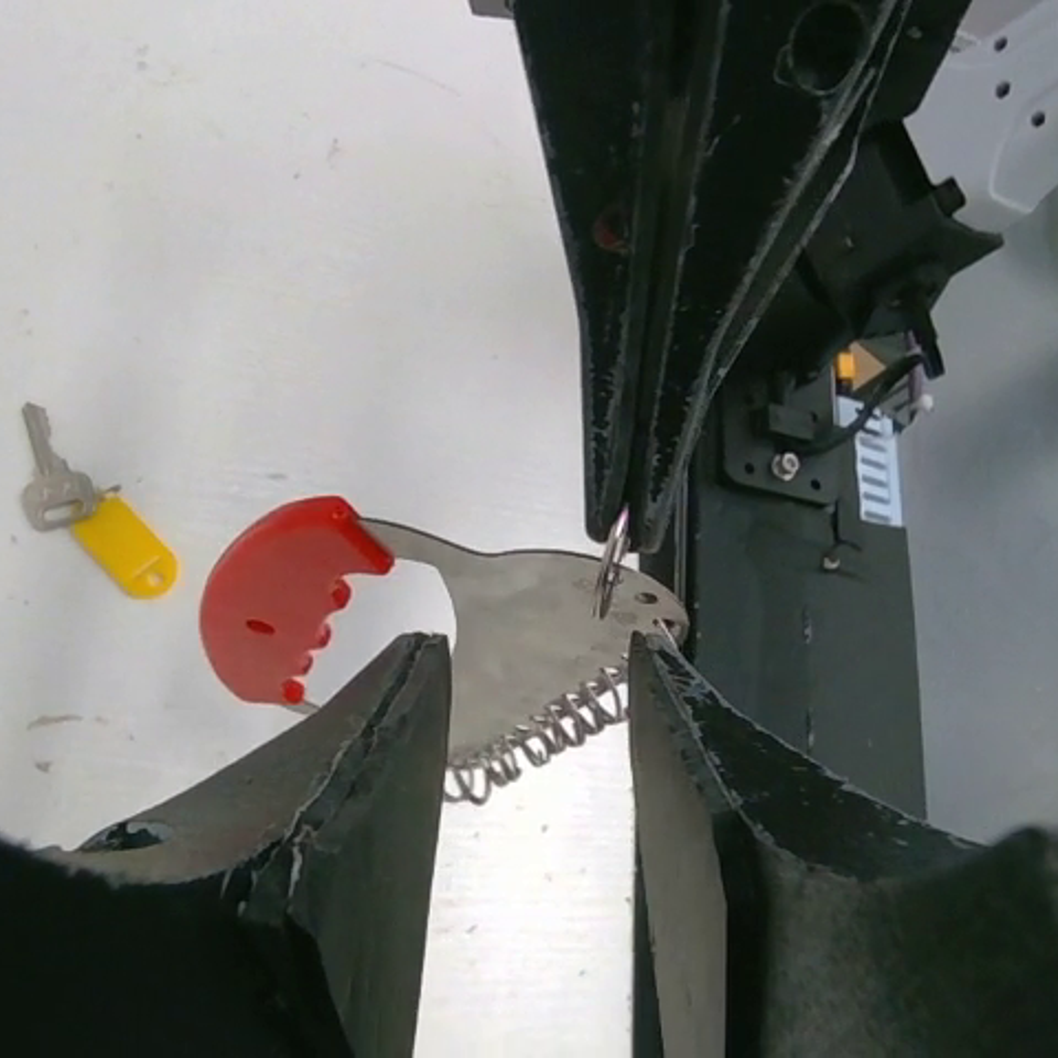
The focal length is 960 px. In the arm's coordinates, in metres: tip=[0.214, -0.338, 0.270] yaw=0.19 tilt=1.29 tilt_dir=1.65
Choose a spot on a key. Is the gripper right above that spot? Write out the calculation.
Key: at (62, 497)
Spot straight below the gripper: (308, 817)
Offset right in the picture ≈ -0.105 m
Offset up in the picture ≈ 0.114 m
Picture right, in the arm's axes = (cos(yaw), sin(yaw)) = (cos(0.19), sin(0.19)) = (0.982, 0.189)
Picture up, in the arm's axes = (-sin(yaw), cos(yaw)) = (-0.189, 0.982)
Move = offset right * picture right + offset up * picture up = -0.105 * (0.982, 0.189) + 0.114 * (-0.189, 0.982) = (-0.125, 0.092) m
New position = tip + move = (0.214, -0.338) + (-0.125, 0.092) = (0.089, -0.246) m
Distance to move = sqrt((-0.125)^2 + 0.092^2) = 0.155 m
Lined up (within 0.02 m)? 0.155 >= 0.02, so no
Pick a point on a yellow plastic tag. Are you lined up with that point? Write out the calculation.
Yellow plastic tag: at (115, 534)
Spot straight below the gripper: (308, 817)
Offset right in the picture ≈ -0.084 m
Offset up in the picture ≈ 0.102 m
Picture right, in the arm's axes = (cos(yaw), sin(yaw)) = (cos(0.19), sin(0.19)) = (0.982, 0.189)
Picture up, in the arm's axes = (-sin(yaw), cos(yaw)) = (-0.189, 0.982)
Move = offset right * picture right + offset up * picture up = -0.084 * (0.982, 0.189) + 0.102 * (-0.189, 0.982) = (-0.102, 0.084) m
New position = tip + move = (0.214, -0.338) + (-0.102, 0.084) = (0.112, -0.254) m
Distance to move = sqrt((-0.102)^2 + 0.084^2) = 0.132 m
Lined up (within 0.02 m)? 0.132 >= 0.02, so no
